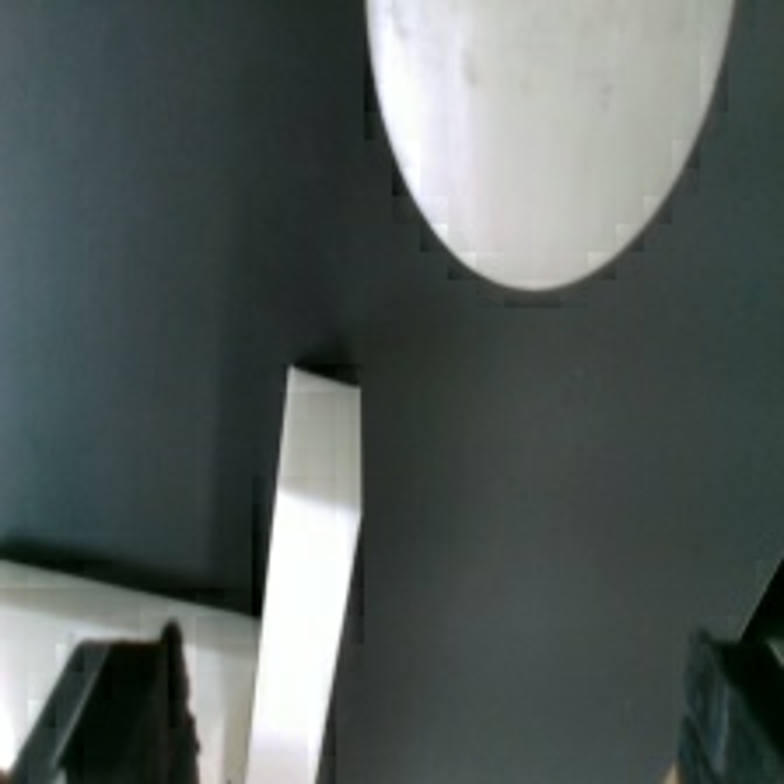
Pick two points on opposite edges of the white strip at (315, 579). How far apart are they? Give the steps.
Physical span ≈ 2.1 cm
Opposite edges: (266, 574), (349, 583)
Apparent span = √((349 - 266)² + (583 - 574)²) = 83 px
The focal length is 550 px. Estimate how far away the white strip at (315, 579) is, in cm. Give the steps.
Depth = focal length × physical span / apparent span = 550 × 2.1 / 83 = 13.9 cm
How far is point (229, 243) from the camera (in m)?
0.143
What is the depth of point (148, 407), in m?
0.157
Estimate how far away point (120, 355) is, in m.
0.151
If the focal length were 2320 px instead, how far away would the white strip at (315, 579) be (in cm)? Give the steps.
Depth = focal length × physical span / apparent span = 2320 × 2.1 / 83 = 58.7 cm
